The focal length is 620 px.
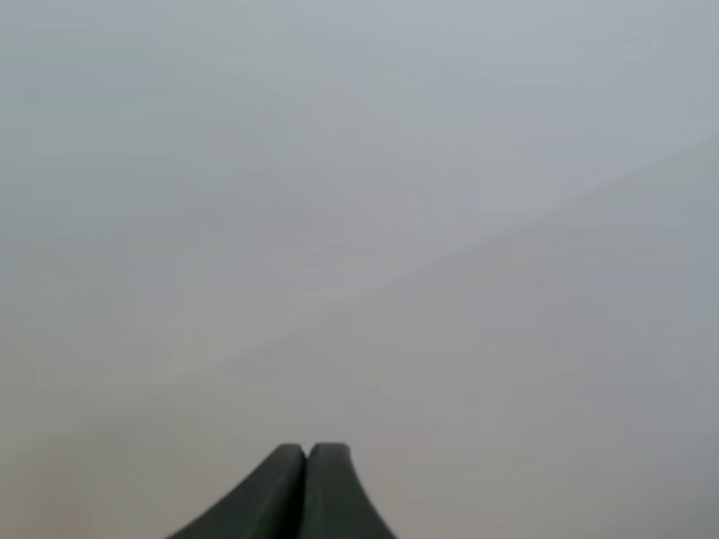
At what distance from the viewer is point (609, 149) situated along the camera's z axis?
0.344 meters

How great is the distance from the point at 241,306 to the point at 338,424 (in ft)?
0.386

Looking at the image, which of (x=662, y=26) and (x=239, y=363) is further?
(x=239, y=363)

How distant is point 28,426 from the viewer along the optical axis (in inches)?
18.98

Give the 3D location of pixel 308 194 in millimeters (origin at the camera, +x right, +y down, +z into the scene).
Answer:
(-30, -44, 370)

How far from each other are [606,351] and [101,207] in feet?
1.100

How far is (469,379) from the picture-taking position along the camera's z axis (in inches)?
16.73

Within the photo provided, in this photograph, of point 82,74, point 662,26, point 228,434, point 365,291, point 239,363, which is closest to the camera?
point 662,26

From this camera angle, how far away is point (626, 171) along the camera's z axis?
1.144 feet

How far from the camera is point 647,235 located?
365mm

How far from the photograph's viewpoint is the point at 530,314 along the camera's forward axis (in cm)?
39.7

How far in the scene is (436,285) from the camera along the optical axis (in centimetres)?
39.2

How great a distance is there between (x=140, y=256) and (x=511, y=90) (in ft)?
0.811

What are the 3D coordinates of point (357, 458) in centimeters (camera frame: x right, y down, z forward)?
(-0.1, 14.5, 46.8)

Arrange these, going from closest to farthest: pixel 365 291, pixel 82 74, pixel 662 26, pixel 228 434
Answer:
pixel 662 26
pixel 82 74
pixel 365 291
pixel 228 434

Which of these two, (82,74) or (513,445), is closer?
(82,74)

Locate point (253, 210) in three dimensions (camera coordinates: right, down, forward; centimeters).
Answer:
(-6.3, -3.5, 37.8)

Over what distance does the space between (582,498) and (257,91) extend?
0.380 meters

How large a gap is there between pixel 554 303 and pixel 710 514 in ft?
0.798

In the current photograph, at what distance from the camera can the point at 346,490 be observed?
93 millimetres

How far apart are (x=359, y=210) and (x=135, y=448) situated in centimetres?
27.3

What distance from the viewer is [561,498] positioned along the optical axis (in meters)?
0.472

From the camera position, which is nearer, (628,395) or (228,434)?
(628,395)
